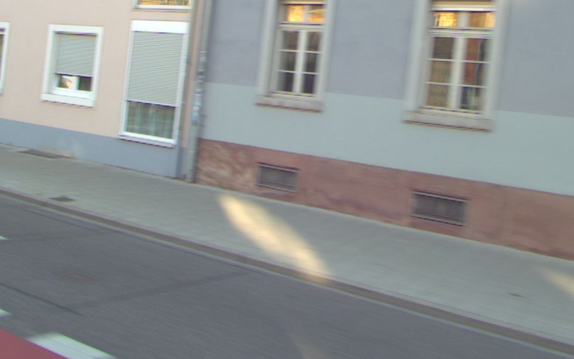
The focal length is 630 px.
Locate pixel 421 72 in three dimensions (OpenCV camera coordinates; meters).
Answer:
(2.17, -1.67, 10.18)

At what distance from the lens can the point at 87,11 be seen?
13.8 metres

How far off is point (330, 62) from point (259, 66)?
1.46 m

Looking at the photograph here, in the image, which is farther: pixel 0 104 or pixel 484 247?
pixel 0 104

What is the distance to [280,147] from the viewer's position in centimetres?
1145

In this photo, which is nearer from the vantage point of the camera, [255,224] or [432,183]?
[255,224]

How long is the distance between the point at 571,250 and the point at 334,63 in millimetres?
4641

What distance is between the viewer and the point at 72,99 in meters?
14.1

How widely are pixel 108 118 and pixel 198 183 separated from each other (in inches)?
111

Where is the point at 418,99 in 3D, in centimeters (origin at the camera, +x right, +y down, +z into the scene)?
(211, -125, 1017)

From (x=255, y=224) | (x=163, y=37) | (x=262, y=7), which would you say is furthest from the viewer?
(x=163, y=37)

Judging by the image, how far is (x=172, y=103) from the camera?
12.8 meters

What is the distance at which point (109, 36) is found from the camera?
13.5m

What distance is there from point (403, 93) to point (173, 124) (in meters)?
5.13

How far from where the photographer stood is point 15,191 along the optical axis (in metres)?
9.58

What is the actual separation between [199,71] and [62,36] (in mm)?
4238

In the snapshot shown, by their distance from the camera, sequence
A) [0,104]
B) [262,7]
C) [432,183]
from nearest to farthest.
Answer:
[432,183], [262,7], [0,104]

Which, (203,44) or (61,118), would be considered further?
(61,118)

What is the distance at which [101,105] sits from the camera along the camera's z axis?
13663mm

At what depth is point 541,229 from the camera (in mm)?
9222

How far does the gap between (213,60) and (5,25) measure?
6.42 metres

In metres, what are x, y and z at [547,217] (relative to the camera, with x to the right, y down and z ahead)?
(3.71, 0.50, 9.16)

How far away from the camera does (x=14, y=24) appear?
15.1 m
